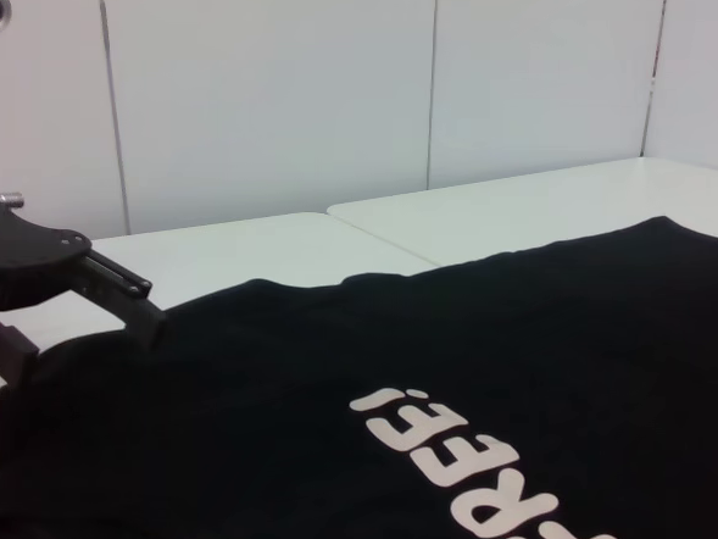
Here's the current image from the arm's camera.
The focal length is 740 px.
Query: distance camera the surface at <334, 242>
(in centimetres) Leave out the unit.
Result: 75.8
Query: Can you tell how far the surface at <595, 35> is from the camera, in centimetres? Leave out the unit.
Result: 105.3
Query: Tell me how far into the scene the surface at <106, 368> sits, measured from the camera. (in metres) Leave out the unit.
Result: 0.472
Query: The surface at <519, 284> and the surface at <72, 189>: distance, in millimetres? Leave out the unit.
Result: 478
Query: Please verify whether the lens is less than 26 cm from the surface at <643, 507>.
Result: no
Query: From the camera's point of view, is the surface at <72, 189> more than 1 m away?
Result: no
